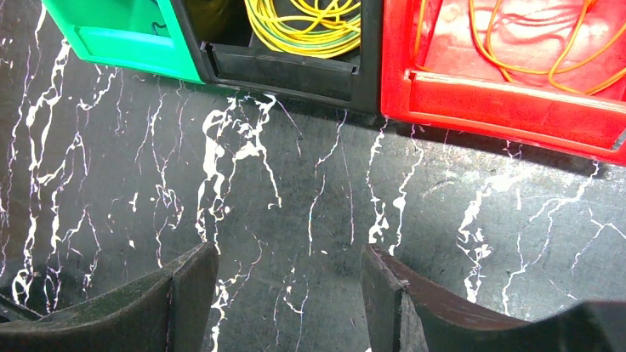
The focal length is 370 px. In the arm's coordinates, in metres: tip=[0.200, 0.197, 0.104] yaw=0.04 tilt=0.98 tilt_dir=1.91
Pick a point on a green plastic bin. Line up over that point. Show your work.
Green plastic bin: pixel (113, 36)
Where the gripper would land: (351, 241)
Error right in the image ≈ -0.150 m
Error up in the image ≈ 0.141 m
Image right, in the arm's axes = (cos(yaw), sin(yaw)) = (cos(0.04), sin(0.04)) = (0.999, 0.040)
Image up, in the arm's axes = (-sin(yaw), cos(yaw)) = (-0.040, 0.999)
Move = error right × image right + error up × image up = -0.150 × (0.999, 0.040) + 0.141 × (-0.040, 0.999) = (-0.155, 0.135) m
New position = tip + move = (0.200, 0.197) + (-0.155, 0.135) = (0.045, 0.332) m
Length of the move = √((-0.155)² + 0.135²) = 0.206 m
Lined up already (within 0.02 m)? 0.206 ≥ 0.02, so no
